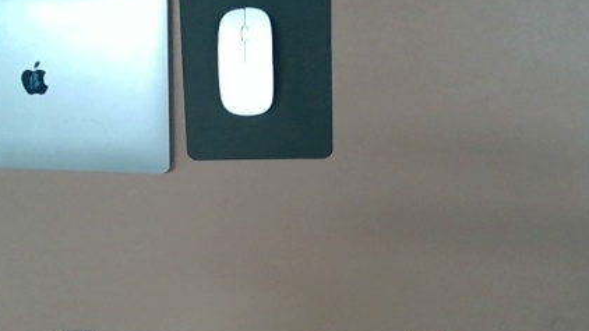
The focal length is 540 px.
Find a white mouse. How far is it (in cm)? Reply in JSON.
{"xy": [244, 28], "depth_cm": 57.6}
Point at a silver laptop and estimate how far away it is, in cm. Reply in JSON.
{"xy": [34, 73], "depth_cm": 59.7}
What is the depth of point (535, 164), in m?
0.599
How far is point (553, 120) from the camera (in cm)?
58.9
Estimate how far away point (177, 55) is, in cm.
59.3
